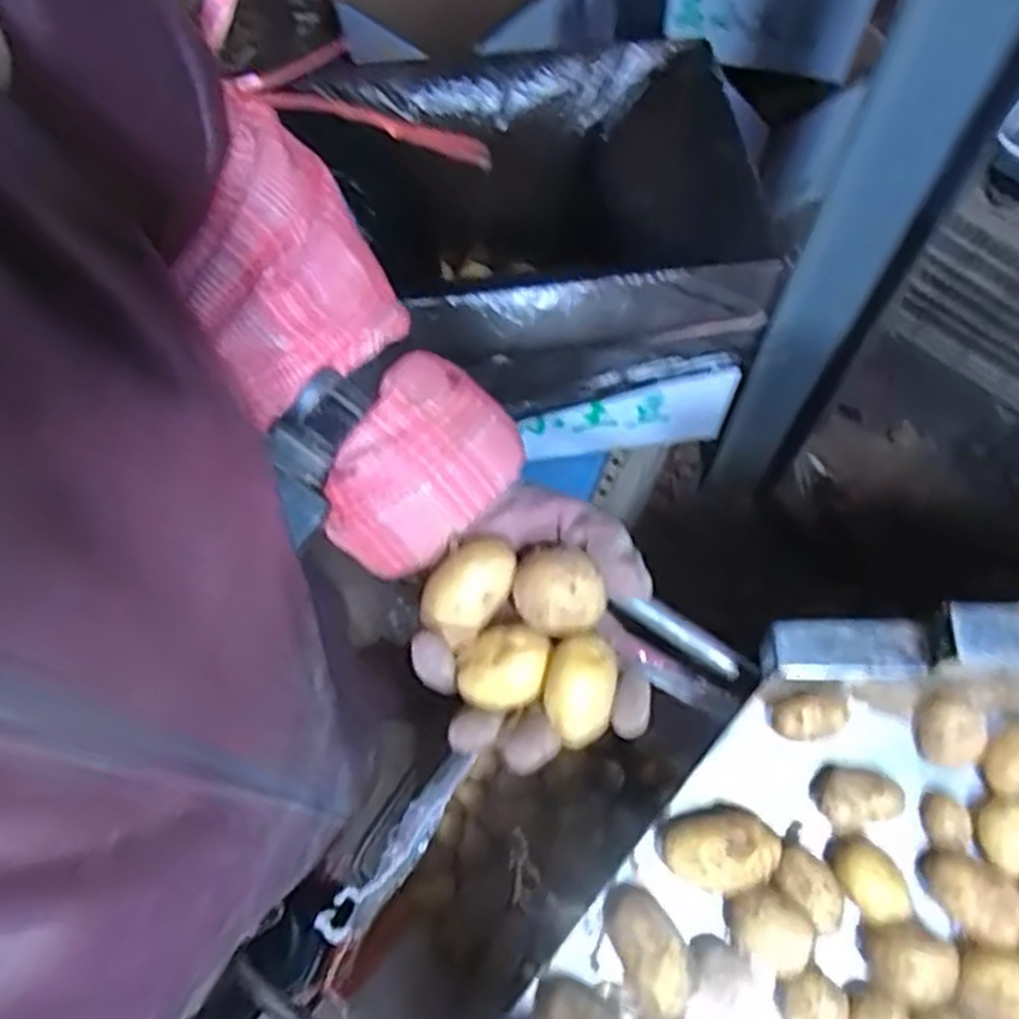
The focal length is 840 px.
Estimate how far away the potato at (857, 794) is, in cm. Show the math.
Opposite edges: (811, 797), (904, 797)
True size ≈ 4.7 cm
Apparent size = 904 − 811 = 93 px
Distance = focal length × true size ÷ apparent size = 840 × 4.7 ÷ 93 = 42.5 cm
